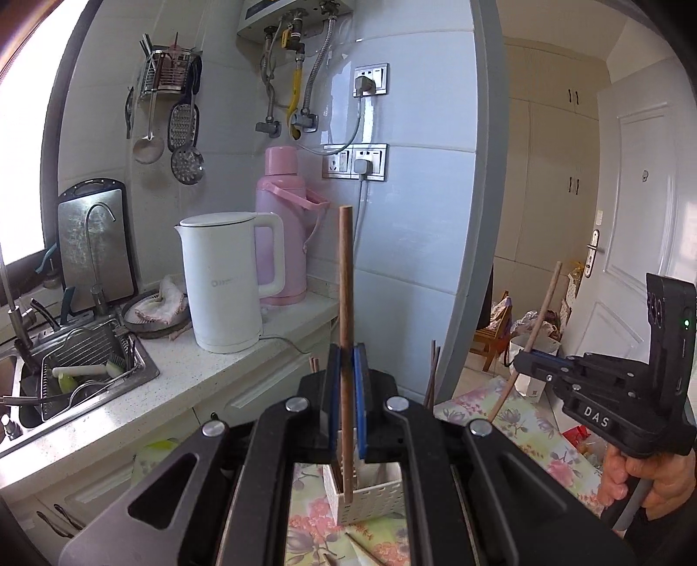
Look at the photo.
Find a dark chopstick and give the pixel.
(345,279)
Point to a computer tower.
computer tower not found
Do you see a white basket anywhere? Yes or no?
yes
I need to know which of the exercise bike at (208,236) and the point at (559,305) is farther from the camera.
no exercise bike visible
